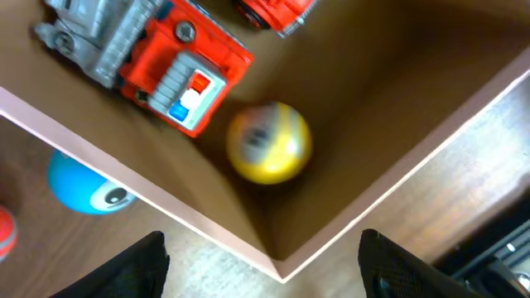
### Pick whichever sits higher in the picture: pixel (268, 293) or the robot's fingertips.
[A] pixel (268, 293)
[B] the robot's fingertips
B

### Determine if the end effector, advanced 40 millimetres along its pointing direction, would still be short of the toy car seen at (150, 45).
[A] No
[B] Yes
B

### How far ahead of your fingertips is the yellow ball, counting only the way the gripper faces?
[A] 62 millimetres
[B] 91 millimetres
B

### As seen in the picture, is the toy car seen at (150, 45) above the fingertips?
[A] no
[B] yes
B

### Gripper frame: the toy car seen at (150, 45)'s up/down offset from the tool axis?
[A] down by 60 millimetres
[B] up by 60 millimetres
B

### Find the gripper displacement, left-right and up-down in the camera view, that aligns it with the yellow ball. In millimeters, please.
right by 3 millimetres / up by 3 millimetres

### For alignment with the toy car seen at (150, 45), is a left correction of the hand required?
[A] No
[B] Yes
B

